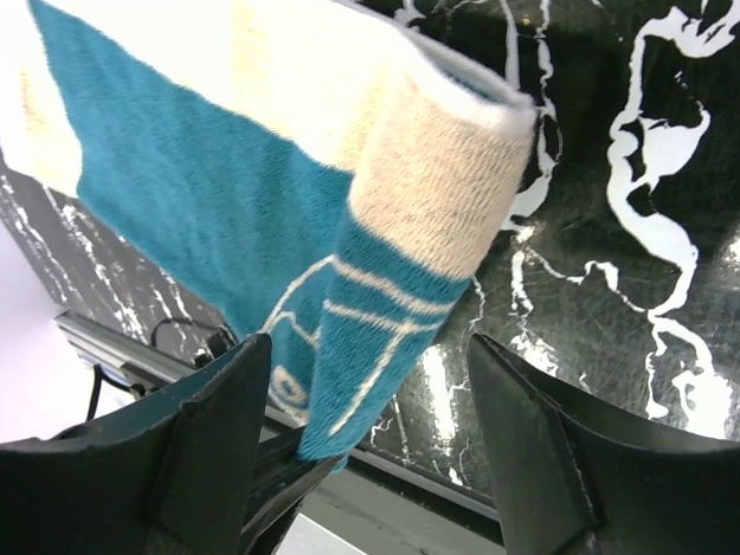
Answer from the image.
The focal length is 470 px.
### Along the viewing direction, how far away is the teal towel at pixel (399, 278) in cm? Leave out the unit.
14.9

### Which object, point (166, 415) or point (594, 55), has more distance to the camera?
point (594, 55)

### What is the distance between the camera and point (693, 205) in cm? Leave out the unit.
12.9

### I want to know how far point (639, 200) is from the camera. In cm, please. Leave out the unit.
13.6

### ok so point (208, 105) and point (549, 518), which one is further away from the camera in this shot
point (208, 105)

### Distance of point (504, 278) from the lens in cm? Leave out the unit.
17.9

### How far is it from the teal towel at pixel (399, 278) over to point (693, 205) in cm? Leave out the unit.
8.7

